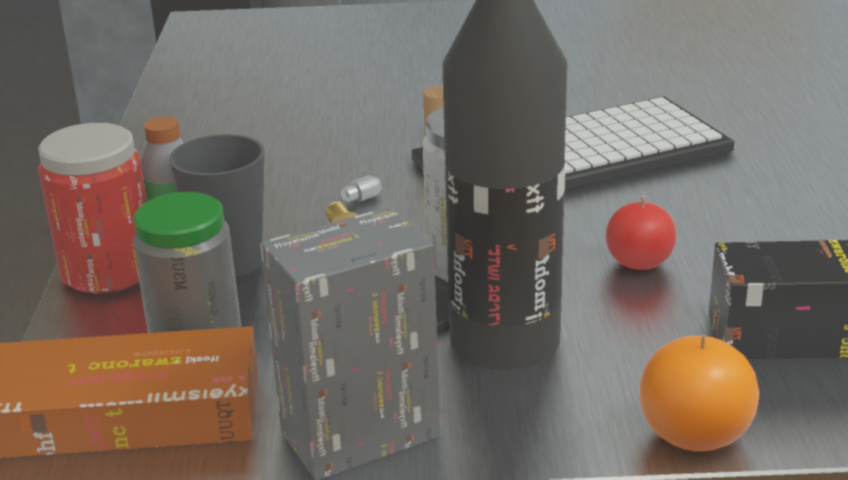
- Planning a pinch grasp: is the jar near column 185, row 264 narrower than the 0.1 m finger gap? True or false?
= True.
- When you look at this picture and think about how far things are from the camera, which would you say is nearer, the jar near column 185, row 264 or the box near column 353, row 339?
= box
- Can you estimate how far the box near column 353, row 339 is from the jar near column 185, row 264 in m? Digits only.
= 0.188
